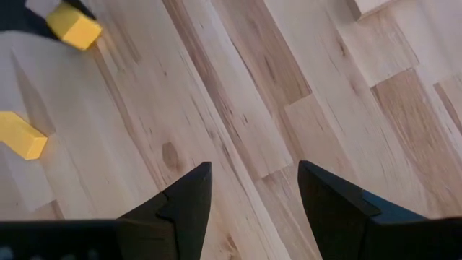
The depth of the yellow cube seen at (74, 27) is 0.22 meters.
The end effector points straight at the yellow cube seen at (74, 27) after shifting 0.16 meters left and 0.07 meters up.
